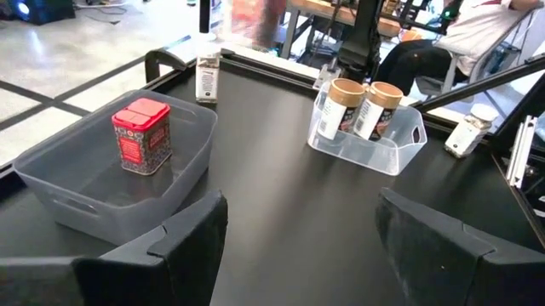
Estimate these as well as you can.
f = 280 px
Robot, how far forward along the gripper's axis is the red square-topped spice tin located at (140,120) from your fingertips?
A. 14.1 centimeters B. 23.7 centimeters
B.
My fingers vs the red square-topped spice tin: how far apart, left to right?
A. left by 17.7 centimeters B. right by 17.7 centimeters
A.
